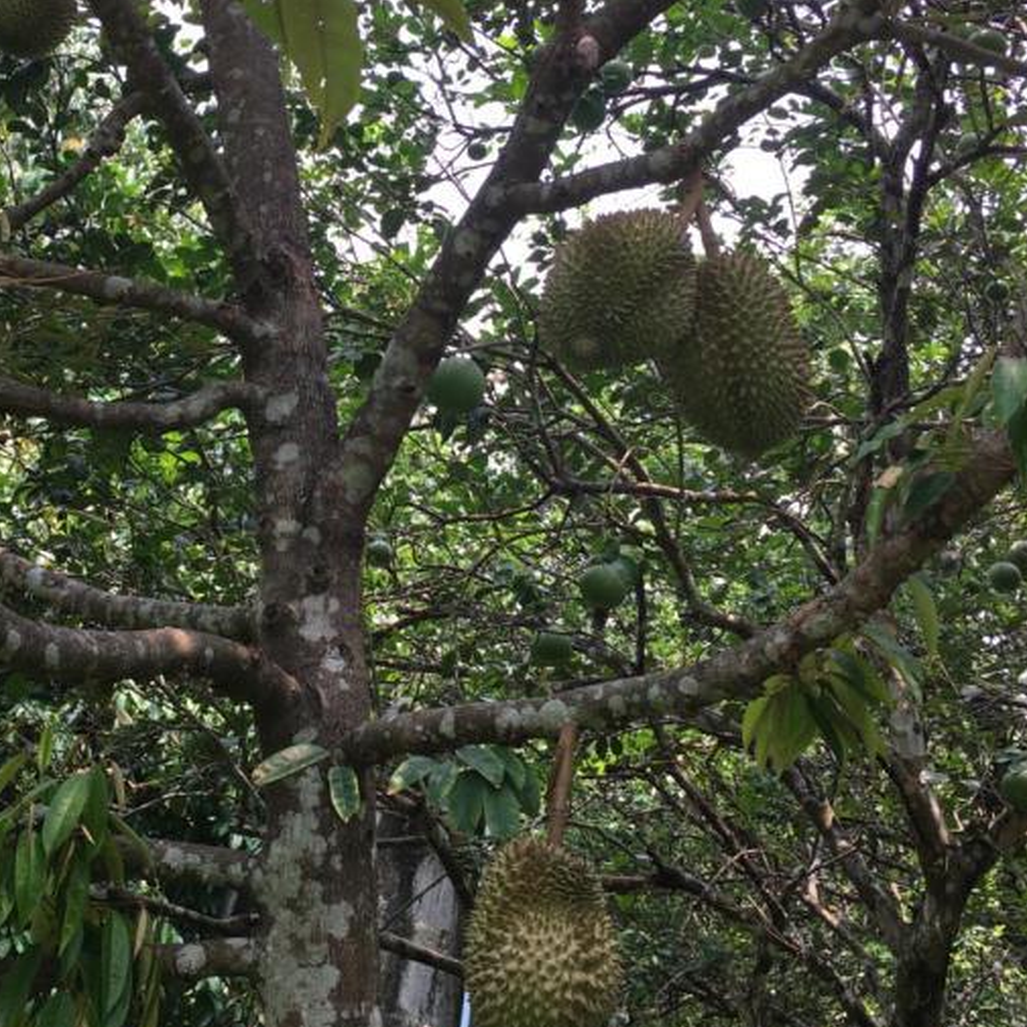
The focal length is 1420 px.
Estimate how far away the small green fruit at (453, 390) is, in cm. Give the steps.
Endpoints: (456, 355), (456, 418)
True span ~ 11.3 cm
Span in pixels = 418 - 355 = 63 px
Depth = focal length * true span / span in pixels = 1420 * 11.3 / 63 = 254.7 cm
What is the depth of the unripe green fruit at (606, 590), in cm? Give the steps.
Endpoints: (578, 585), (633, 585)
True span ~ 10.1 cm
Span in pixels = 633 - 578 = 55 px
Depth = focal length * true span / span in pixels = 1420 * 10.1 / 55 = 260.8 cm
